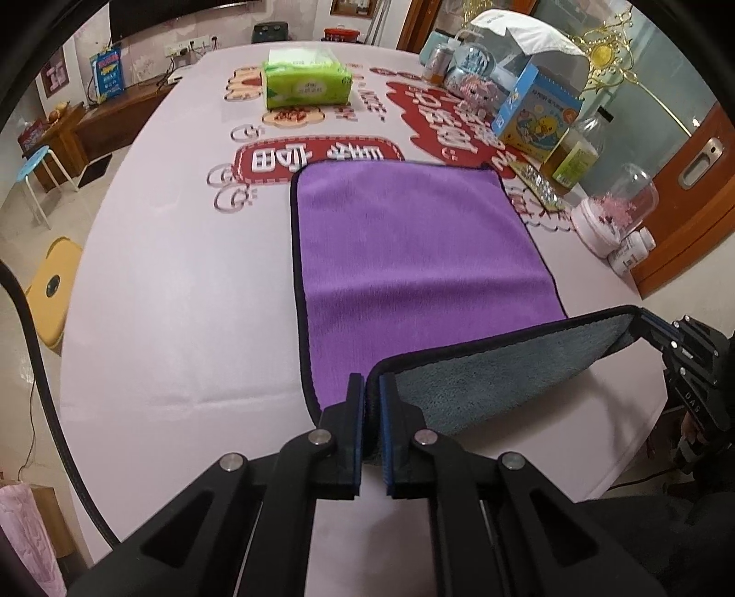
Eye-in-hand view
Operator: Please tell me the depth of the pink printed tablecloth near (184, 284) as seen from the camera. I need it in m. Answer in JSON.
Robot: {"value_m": 0.208}
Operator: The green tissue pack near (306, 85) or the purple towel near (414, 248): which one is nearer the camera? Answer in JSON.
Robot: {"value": "purple towel"}
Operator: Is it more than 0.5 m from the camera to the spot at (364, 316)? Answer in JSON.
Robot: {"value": false}
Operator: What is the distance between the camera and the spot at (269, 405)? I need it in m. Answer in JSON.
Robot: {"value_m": 0.188}
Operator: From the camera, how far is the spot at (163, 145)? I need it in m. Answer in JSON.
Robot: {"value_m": 0.272}
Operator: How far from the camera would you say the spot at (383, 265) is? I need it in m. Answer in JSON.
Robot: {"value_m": 0.246}
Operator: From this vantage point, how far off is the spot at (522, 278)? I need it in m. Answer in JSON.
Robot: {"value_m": 0.276}
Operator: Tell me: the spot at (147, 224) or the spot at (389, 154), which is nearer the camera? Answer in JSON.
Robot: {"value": "spot at (147, 224)"}
